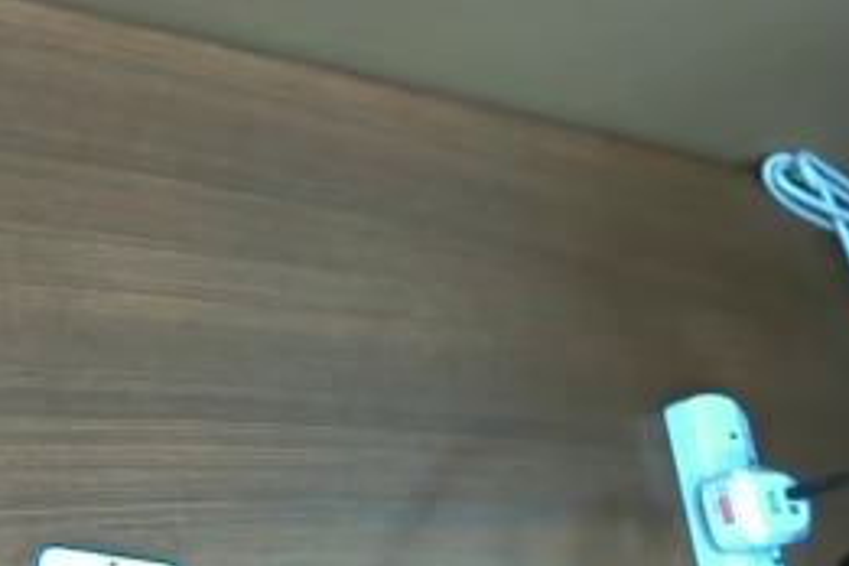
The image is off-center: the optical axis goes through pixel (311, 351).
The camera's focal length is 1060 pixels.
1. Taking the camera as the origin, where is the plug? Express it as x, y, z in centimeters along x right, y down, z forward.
(26.7, 10.2, 62.7)
